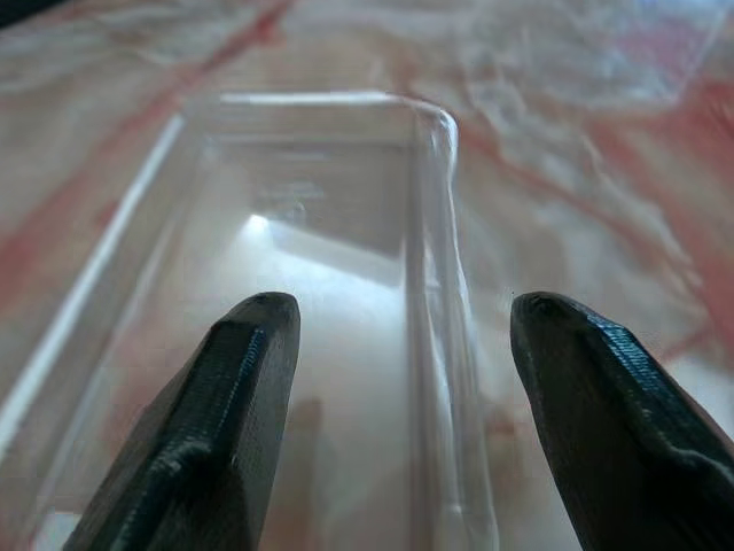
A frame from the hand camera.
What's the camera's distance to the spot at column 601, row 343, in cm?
Close to 7 centimetres.
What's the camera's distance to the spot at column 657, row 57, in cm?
Close to 24 centimetres.
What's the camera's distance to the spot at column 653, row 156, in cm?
Close to 19 centimetres.
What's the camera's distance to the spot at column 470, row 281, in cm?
Close to 15 centimetres.
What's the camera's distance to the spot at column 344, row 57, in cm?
Close to 25 centimetres.
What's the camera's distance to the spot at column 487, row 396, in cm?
Close to 12 centimetres.
